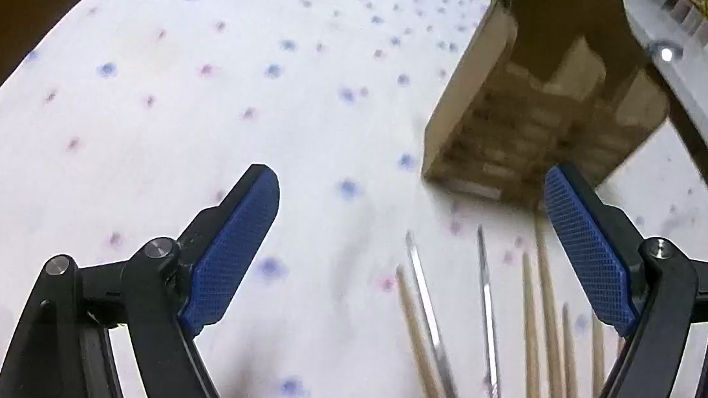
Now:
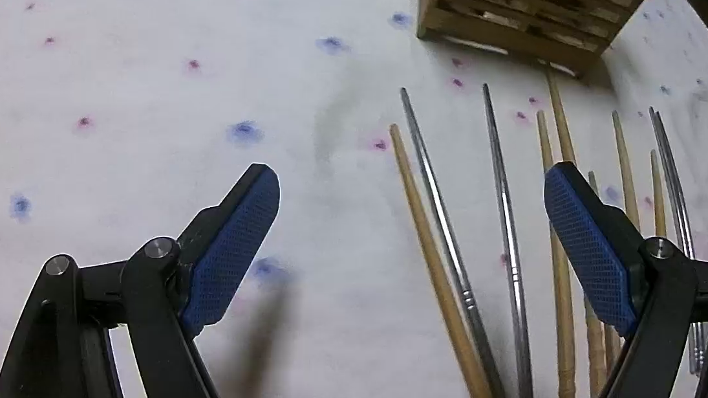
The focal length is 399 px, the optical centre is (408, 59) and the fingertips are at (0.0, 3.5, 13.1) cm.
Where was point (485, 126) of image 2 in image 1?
[477, 266]
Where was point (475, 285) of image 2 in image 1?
out of view
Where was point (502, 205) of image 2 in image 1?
[486, 334]
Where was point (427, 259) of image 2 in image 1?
[423, 378]
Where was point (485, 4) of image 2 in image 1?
[488, 157]
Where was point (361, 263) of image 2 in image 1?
[369, 382]
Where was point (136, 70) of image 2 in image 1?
[160, 194]
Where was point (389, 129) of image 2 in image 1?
[395, 270]
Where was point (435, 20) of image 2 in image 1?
[440, 169]
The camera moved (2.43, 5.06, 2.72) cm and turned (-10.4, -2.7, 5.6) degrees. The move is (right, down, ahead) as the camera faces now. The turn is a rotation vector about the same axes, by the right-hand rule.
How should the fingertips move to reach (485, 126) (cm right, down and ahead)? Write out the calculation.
In image 1: (477, 266)
Lens distortion: too large to triangulate
Depth ≈ 23.7 cm
Right of the camera = (x − centre x) × depth / focal length = (485 − 408) × 23.7 / 399 = 4.6 cm
Down from the camera = (y − centre y) × depth / focal length = (126 − 59) × 23.7 / 399 = 4.0 cm
From the fingertips = (right, down, depth) − fingertips = (4.6, 4.0, 23.7) − (0.0, 3.5, 13.1) = (4.6, 0.5, 10.6) cm
Between the fingers? no
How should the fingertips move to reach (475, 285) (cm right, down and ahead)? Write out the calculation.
In image 1: out of view, so can't triangulate
Depth ≈ 16.6 cm
Right of the camera ≈ 3.2 cm
Down from the camera ≈ 10.7 cm
From the fingertips = (right, down, depth) − fingertips = (3.2, 10.7, 16.6) − (0.0, 3.5, 13.1) = (3.2, 7.2, 3.5) cm
Between the fingers? no
